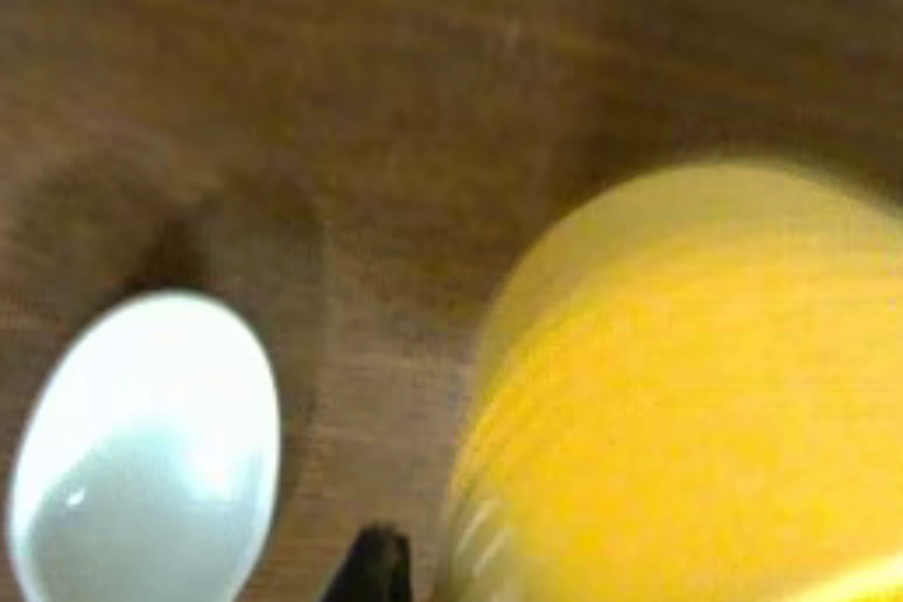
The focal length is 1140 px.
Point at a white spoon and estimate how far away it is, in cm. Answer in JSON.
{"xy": [141, 505], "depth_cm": 14.7}
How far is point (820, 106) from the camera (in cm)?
16.9
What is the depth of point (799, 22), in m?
0.166
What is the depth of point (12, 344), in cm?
14.7
